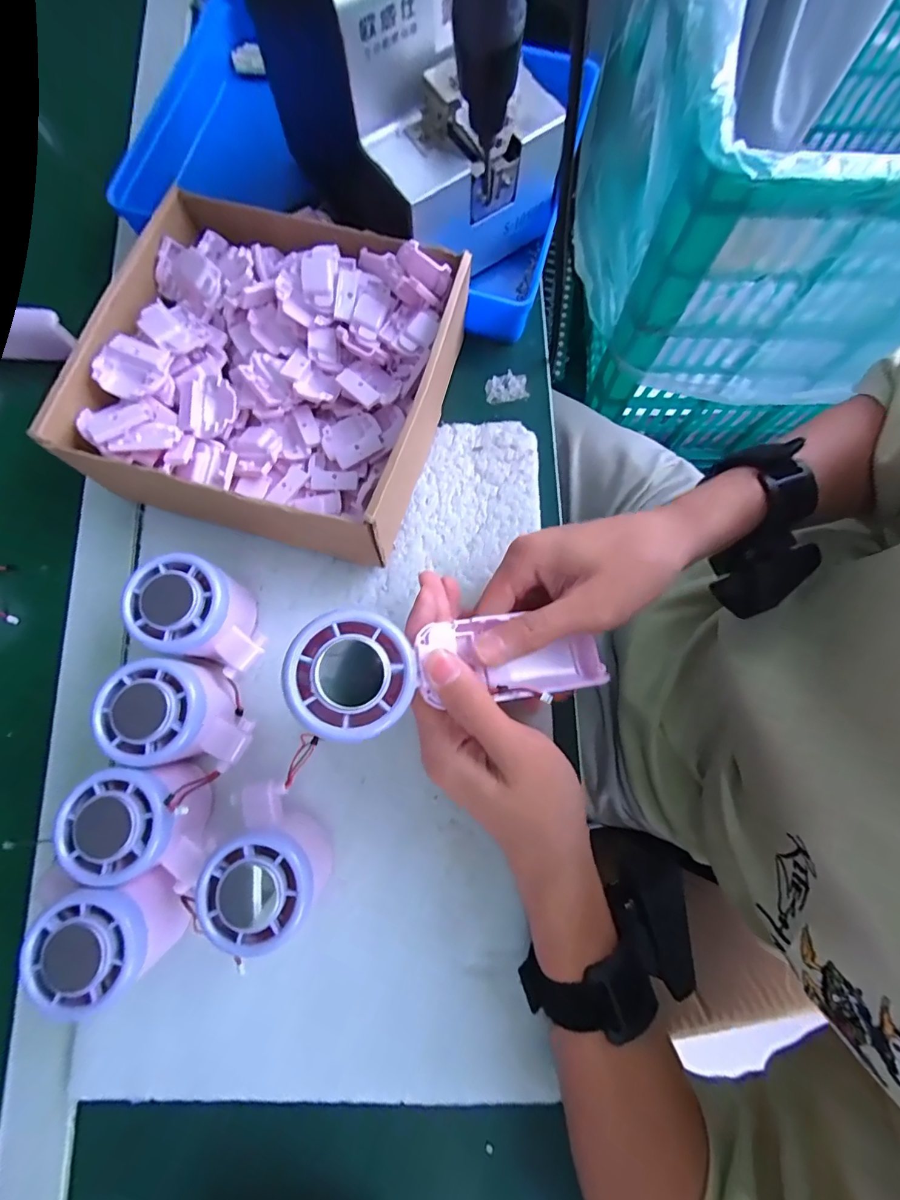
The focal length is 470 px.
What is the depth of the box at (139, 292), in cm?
30.8
